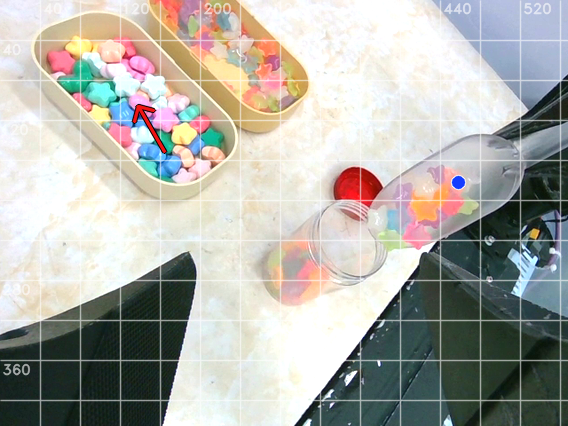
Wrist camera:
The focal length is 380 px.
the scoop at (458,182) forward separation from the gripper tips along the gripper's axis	10 cm
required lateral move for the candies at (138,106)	left
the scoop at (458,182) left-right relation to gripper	right
